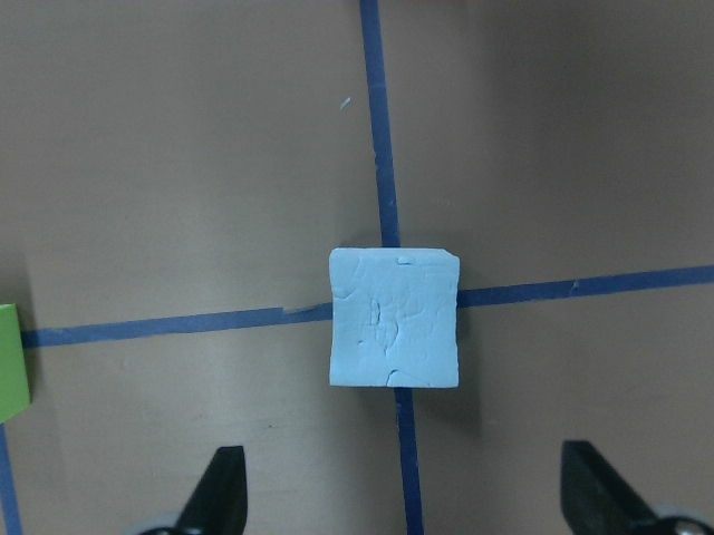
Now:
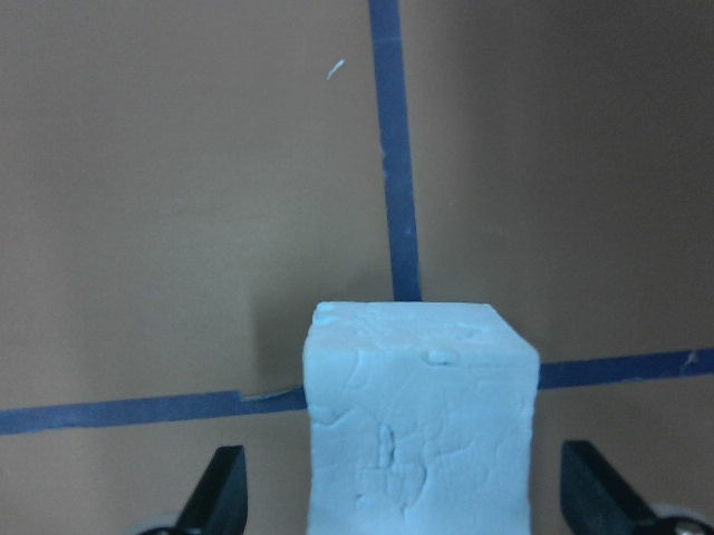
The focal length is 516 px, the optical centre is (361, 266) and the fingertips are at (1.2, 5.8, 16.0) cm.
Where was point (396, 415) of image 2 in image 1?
[381, 293]
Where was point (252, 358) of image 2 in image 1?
[292, 287]
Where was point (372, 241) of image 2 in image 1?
[367, 210]
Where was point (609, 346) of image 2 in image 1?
[521, 275]
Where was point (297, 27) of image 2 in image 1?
[320, 76]
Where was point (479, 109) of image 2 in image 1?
[437, 125]
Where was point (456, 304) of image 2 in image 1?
[422, 249]
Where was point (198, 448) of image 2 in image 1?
[253, 346]
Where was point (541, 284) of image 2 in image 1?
[477, 236]
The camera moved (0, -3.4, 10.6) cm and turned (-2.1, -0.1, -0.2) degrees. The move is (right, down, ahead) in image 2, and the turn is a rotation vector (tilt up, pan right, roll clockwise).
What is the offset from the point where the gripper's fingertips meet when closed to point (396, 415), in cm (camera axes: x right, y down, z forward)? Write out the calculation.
Same point in image 1: (381, 293)
Lens distortion: small
With the camera's turn undone = (381, 293) rotated by (2.1, 0.1, 0.2) degrees = (382, 274)
Parallax in y = 274 − 415 = -141 px
Pixels from centre = 274 − 266 = 8 px
Depth = (focal length × move down − pixels from centre × move ahead) / parallax = (516 × (-3.4) − 8 × 10.6) / (-141) = (-1754.4 − 84.8) / (-141) = -1839.2 / (-141) = 13.0 cm
Right of the camera = (x − centre x) × depth / focal length = (396 − 361) × 13.0 / 516 = 0.9 cm
Down from the camera = (y − centre y) × depth / focal length = (415 − 266) × 13.0 / 516 = 3.8 cm
From the fingertips = (right, down, depth) − fingertips = (0.9, 3.8, 13.0) − (1.2, 5.8, 16.0) = (-0.3, -2.0, -3.0) cm
Is that point where the fingertips would close? no
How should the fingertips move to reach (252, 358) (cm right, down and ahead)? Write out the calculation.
Same point in image 1: (292, 287)
Lens distortion: small
With the camera's turn undone = (292, 287) rotated by (2.1, 0.1, 0.2) degrees = (293, 268)
Parallax in y = 268 − 358 = -90 px
Pixels from centre = 268 − 266 = 2 px
Depth = (focal length × move down − pixels from centre × move ahead) / parallax = (516 × (-3.4) − 2 × 10.6) / (-90) = (-1754.4 − 21.2) / (-90) = -1775.6 / (-90) = 19.7 cm
Right of the camera = (x − centre x) × depth / focal length = (252 − 361) × 19.7 / 516 = -4.2 cm
Down from the camera = (y − centre y) × depth / focal length = (358 − 266) × 19.7 / 516 = 3.5 cm
From the fingertips = (right, down, depth) − fingertips = (-4.2, 3.5, 19.7) − (1.2, 5.8, 16.0) = (-5.4, -2.3, 3.7) cm
Is that point where the fingertips would close? no
